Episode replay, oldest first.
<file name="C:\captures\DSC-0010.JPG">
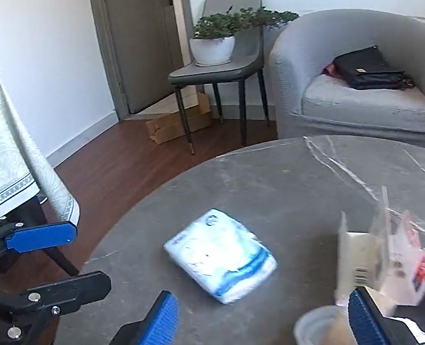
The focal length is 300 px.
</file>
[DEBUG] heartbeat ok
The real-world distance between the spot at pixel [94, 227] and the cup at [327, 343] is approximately 1.25 m.
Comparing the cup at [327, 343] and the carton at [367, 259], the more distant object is the carton.
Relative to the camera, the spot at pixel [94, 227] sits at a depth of 1.22 m.
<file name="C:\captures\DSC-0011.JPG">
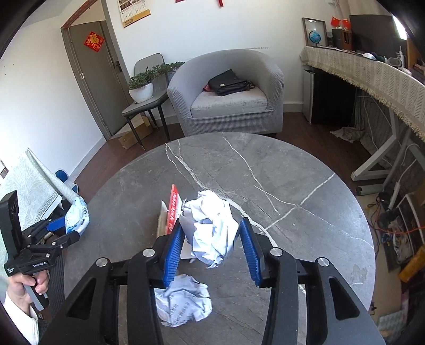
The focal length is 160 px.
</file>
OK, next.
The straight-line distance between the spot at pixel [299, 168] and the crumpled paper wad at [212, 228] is 0.19 m.
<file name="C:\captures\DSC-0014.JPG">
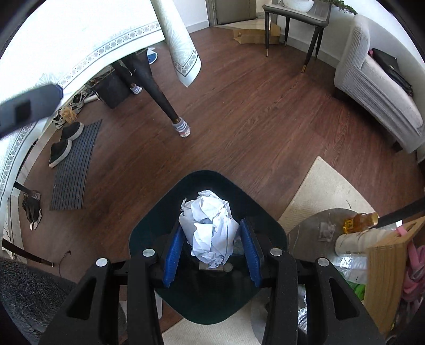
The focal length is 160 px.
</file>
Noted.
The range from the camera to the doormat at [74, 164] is 0.70 m.
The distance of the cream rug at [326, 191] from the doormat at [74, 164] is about 1.26 m.
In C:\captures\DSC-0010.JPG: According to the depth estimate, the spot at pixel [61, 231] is 0.22 m from the camera.
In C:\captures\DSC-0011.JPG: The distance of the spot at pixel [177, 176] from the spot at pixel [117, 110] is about 2.57 m.
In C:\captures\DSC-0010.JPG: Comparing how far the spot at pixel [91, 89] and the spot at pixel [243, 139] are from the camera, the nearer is the spot at pixel [243, 139].
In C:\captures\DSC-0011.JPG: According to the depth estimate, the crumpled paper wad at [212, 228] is 0.10 m from the camera.
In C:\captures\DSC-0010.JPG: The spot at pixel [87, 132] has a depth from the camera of 2.19 m.
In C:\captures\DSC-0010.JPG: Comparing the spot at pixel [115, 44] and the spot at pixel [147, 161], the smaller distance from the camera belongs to the spot at pixel [147, 161].
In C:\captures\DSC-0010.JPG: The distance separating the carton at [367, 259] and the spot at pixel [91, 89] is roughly 2.35 m.
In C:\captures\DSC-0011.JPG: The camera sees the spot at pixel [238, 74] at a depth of 1.10 m.
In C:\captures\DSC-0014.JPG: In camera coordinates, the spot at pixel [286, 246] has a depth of 0.21 m.
